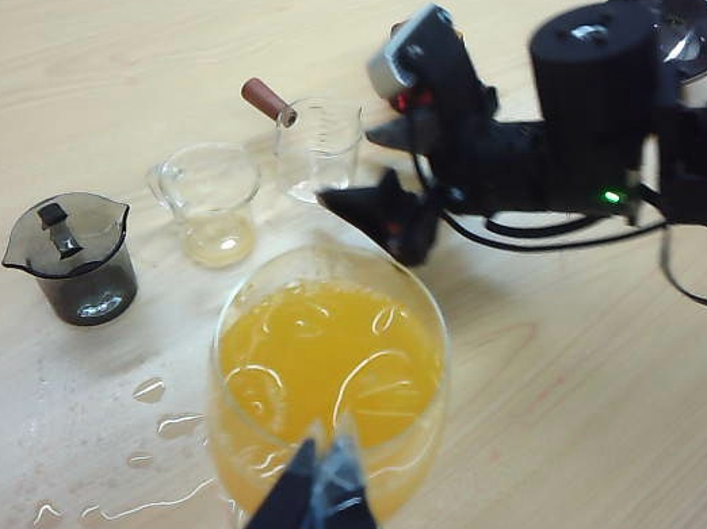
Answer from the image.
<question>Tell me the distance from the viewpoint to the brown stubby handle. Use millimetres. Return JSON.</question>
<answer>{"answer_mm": 458}</answer>
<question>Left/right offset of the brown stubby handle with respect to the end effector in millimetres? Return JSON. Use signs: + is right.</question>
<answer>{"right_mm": -87}</answer>
